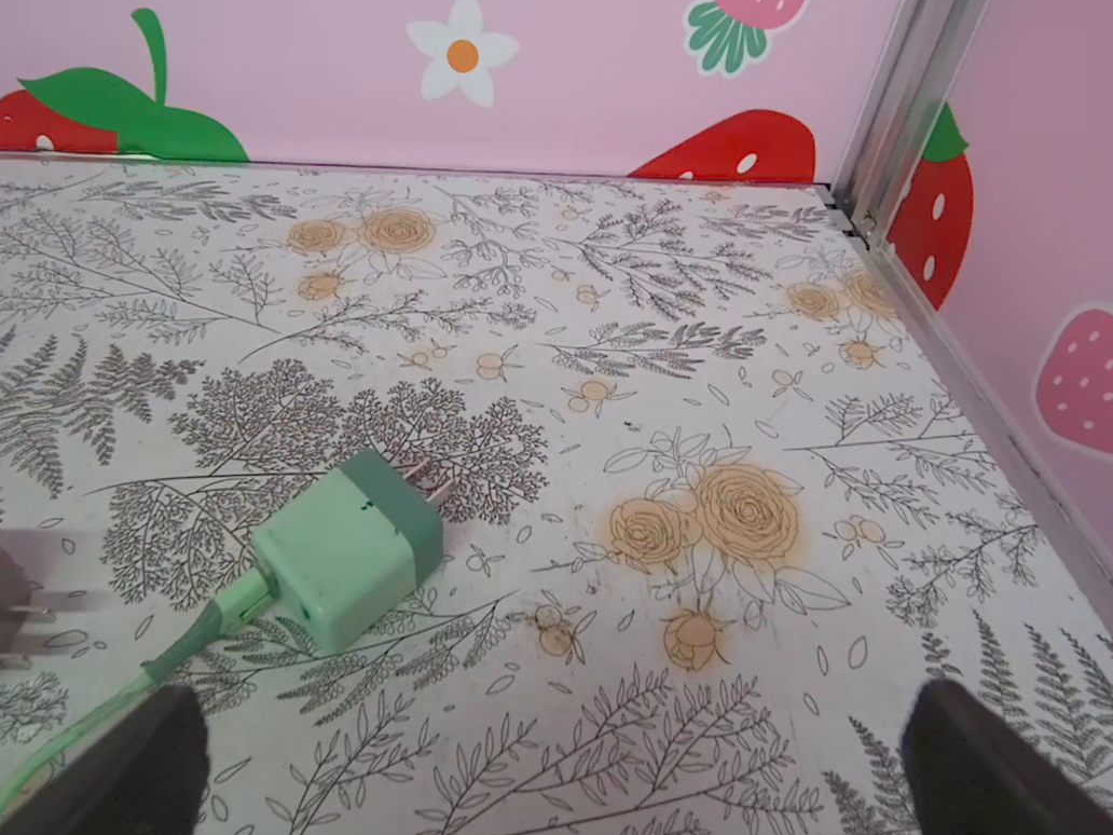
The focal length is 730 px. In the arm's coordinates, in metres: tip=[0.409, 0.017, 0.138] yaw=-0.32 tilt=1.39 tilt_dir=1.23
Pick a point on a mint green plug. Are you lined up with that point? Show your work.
Mint green plug: at (349, 549)
Spot straight below the gripper: below the picture
Offset right in the picture: about -0.055 m
Offset up in the picture: about 0.091 m
Picture right, in the arm's axes = (cos(yaw), sin(yaw)) = (cos(-0.32), sin(-0.32)) = (0.949, -0.315)
Picture up, in the arm's axes = (-sin(yaw), cos(yaw)) = (0.315, 0.949)
Move = offset right * picture right + offset up * picture up = -0.055 * (0.949, -0.315) + 0.091 * (0.315, 0.949) = (-0.024, 0.104) m
New position = tip + move = (0.409, 0.017) + (-0.024, 0.104) = (0.385, 0.121) m
Distance to move = sqrt((-0.024)^2 + 0.104^2) = 0.107 m
Lined up (within 0.02 m)? 0.107 >= 0.02, so no
